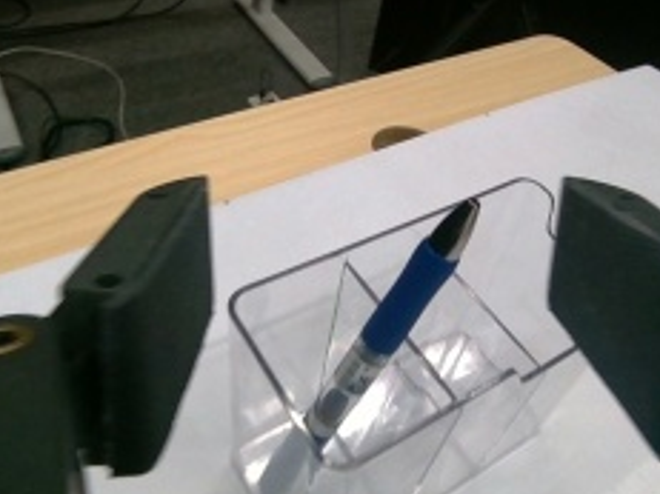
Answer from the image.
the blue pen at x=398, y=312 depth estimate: 0.17 m.
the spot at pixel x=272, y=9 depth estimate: 1.81 m.
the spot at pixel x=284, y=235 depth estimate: 0.34 m.
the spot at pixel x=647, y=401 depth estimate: 0.09 m.
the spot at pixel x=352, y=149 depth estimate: 0.43 m.
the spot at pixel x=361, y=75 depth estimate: 1.63 m.
